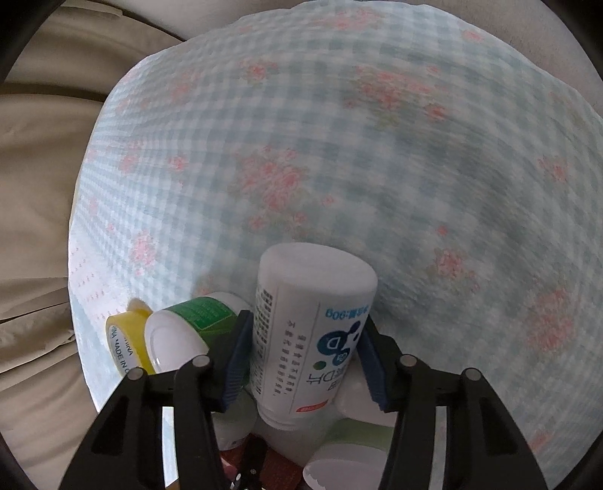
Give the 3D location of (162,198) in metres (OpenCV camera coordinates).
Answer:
(-0.128, -0.051, 0.179)

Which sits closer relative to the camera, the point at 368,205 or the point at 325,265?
the point at 325,265

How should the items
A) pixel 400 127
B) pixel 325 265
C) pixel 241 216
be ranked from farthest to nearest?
pixel 241 216 > pixel 400 127 > pixel 325 265

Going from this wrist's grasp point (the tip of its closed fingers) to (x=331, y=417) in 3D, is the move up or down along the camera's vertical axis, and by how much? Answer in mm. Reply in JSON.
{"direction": "down", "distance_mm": 75}

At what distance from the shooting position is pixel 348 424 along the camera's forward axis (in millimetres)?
118

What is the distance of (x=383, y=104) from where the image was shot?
0.107 m

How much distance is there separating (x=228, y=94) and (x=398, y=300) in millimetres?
192

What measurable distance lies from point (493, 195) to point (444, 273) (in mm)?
52

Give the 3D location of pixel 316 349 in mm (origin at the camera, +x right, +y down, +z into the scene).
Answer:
(5, 34, 79)

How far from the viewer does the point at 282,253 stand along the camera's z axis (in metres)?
0.087

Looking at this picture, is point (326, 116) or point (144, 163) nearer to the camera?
point (326, 116)

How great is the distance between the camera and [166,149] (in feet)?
0.578

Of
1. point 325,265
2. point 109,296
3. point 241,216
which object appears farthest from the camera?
point 109,296

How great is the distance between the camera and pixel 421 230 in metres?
0.108

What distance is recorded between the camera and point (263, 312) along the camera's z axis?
0.082 metres

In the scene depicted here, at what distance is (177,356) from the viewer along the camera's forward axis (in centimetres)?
10.2

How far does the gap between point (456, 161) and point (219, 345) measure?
0.144 metres

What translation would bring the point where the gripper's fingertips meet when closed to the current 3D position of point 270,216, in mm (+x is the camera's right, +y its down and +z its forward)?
(-21, -60, 10)

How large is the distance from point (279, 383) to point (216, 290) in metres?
0.093

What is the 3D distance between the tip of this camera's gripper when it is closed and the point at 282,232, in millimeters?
52

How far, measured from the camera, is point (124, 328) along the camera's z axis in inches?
6.17

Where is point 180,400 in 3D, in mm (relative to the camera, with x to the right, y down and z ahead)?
(-37, 44, 53)

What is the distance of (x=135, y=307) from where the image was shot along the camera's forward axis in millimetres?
202

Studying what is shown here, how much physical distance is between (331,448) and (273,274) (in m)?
0.116

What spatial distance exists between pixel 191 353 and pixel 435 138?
0.169m

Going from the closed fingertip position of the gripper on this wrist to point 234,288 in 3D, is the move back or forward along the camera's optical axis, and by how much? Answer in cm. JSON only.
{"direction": "forward", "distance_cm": 2.3}

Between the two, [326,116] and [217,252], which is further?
[217,252]
